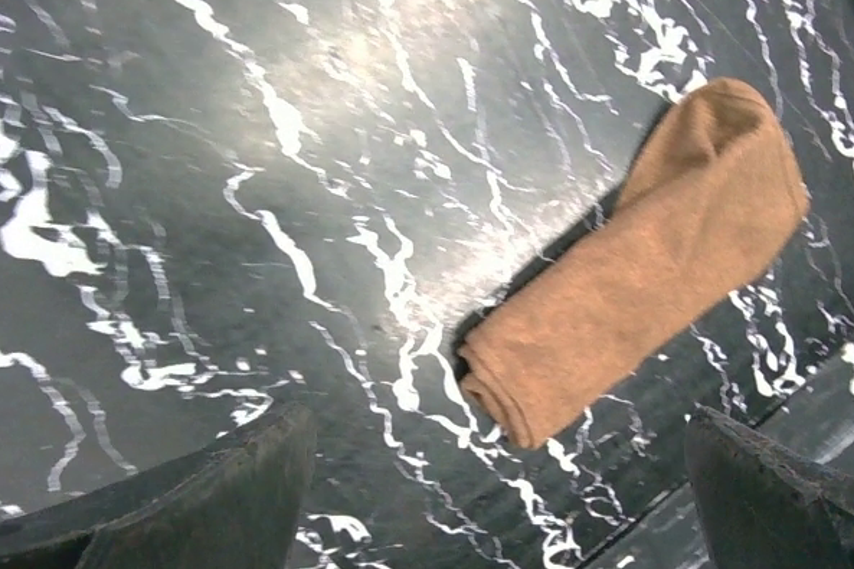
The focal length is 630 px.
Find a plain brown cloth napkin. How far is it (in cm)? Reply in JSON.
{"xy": [710, 206], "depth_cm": 37.8}
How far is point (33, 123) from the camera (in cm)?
27.6
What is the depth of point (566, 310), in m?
0.362
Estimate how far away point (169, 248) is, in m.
0.308
